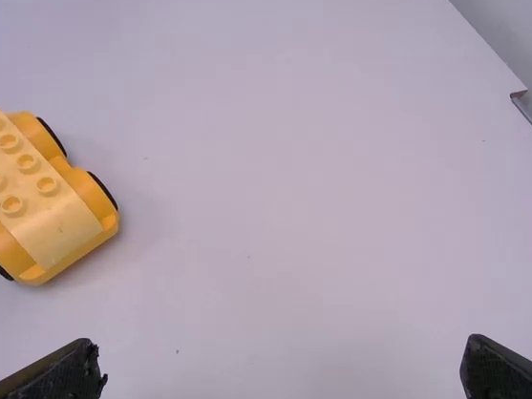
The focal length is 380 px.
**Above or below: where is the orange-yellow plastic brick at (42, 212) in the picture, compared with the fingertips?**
Above

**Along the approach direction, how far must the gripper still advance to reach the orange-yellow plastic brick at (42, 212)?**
81 millimeters

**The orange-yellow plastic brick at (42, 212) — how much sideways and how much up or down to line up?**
Left: 107 millimeters, up: 3 millimeters

